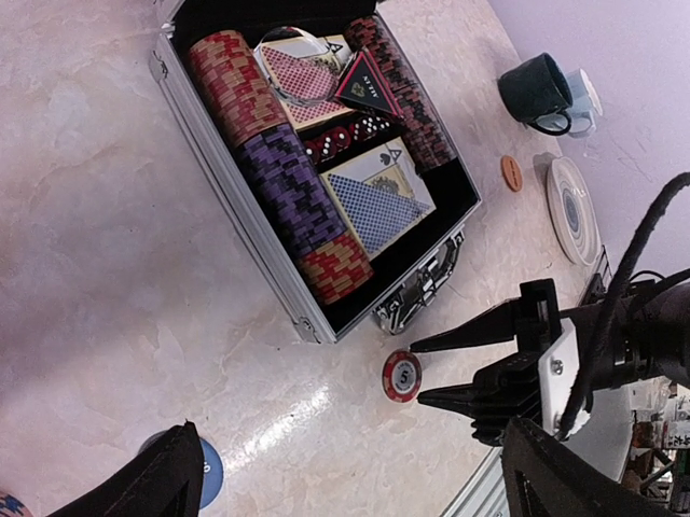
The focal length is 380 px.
### Suppose the loose red chip at column 400, row 376 stays put and the gripper edges left from the camera's view. Does the gap between them shrink? Format: JSON
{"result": "no"}

### Sliding the open silver case at column 239, row 205 straight sideways out of the frame, which way is the longer trip, left or right? Format: JSON
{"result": "right"}

### A caption banner slides in from one edge of the photo. From which edge, bottom or top, must it come to cover the red deck at column 297, row 77 before the blue deck at column 372, row 205? Format: JSON
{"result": "top"}

